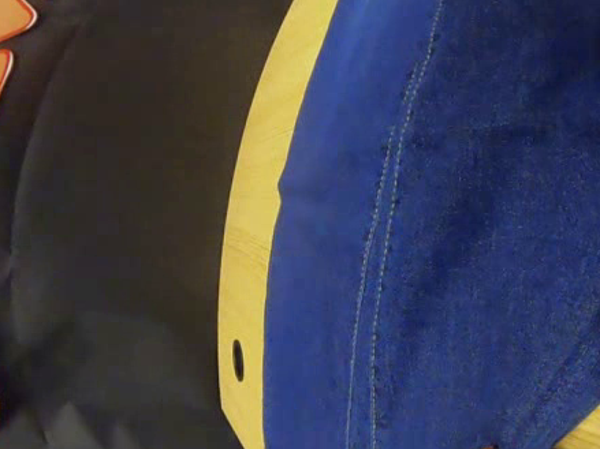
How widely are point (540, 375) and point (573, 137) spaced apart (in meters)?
0.087

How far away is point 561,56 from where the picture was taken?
0.117m

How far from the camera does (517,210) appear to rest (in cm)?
12.8

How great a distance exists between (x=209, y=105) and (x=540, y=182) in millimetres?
534

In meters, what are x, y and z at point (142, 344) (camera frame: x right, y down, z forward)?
(-0.245, 0.175, 0.592)

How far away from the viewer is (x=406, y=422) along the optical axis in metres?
0.170

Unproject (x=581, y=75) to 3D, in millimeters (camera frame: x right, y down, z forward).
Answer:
(81, -57, 110)

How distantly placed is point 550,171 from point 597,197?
0.066 ft

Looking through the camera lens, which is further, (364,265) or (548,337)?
(364,265)

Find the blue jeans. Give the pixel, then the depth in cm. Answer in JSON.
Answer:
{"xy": [526, 118], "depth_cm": 12.9}

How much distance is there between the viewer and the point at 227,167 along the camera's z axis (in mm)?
603

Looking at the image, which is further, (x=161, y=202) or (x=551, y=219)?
(x=161, y=202)

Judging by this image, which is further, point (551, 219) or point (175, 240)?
point (175, 240)

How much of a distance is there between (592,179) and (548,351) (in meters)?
0.062

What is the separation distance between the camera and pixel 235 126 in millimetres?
596

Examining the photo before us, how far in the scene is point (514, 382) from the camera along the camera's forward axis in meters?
0.120

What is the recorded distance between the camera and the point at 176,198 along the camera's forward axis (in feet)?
1.951

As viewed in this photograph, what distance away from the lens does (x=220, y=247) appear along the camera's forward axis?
617 mm
